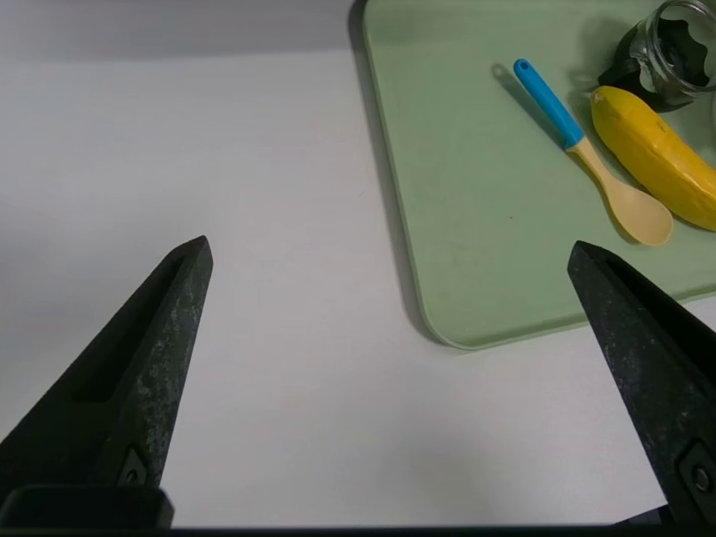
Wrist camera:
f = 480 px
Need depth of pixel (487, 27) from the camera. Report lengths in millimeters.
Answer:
375 millimeters
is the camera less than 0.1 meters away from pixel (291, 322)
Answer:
no
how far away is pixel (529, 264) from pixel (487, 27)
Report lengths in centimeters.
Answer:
18.8 centimeters
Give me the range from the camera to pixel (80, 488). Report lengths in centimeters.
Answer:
6.0 centimeters
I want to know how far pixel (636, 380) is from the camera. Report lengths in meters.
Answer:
0.097 meters
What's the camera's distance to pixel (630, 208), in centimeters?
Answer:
37.3 centimeters
